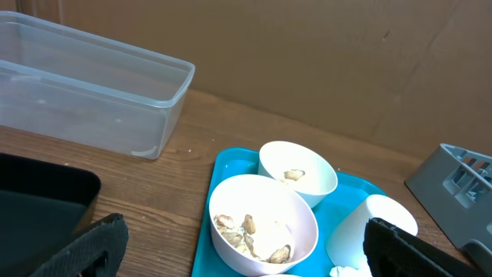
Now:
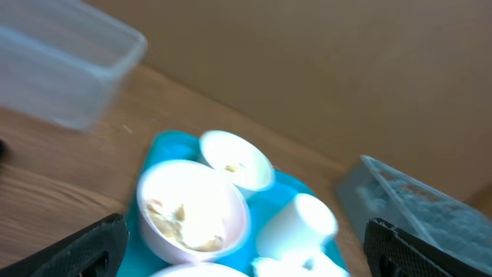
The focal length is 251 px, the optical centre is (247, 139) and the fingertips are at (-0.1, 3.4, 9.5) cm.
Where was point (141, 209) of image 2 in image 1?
[213, 226]
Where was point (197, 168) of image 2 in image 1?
[258, 180]
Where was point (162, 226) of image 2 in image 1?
[234, 240]
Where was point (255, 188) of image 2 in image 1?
[320, 194]
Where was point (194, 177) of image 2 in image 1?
[257, 189]
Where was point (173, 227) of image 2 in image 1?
[245, 240]
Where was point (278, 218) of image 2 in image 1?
[349, 223]
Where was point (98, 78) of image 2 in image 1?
[160, 111]
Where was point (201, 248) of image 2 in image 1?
[273, 259]
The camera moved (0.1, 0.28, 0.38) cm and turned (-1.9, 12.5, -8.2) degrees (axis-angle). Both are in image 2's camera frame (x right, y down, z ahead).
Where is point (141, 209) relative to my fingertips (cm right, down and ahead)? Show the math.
Match in image 1: (213, 226)
Lens distortion: small
Corrected for the turn = (213, 226) rotated by (1.9, -12.5, 8.2) degrees = (143, 212)
Shift in y = 212 - 209 = 3 px, too small to triangulate
Depth by eye ≈ 22.5 cm
Right of the camera ≈ -9.6 cm
Down from the camera ≈ 6.4 cm
From the fingertips = (right, down, depth) - fingertips = (-9.6, 6.4, 22.5) - (-0.1, 3.4, 9.5) = (-9.5, 3.0, 13.0) cm
Between the fingers? no
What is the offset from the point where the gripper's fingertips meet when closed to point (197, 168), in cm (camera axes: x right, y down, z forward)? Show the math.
Match in image 1: (258, 180)
Lens distortion: small
Corrected for the turn = (258, 180) rotated by (1.9, -12.5, 8.2) degrees = (198, 169)
Shift in x = 198 - 197 = 1 px, too small to triangulate
Depth by eye ≈ 29.9 cm
Right of the camera = (x - centre x) · depth / focal length = (197 - 247) · 29.9 / 251 = -6.0 cm
Down from the camera = (y - centre y) · depth / focal length = (168 - 139) · 29.9 / 251 = 3.5 cm
From the fingertips = (right, down, depth) - fingertips = (-6.0, 3.5, 29.9) - (-0.1, 3.4, 9.5) = (-5.9, 0.1, 20.4) cm
Between the fingers? no
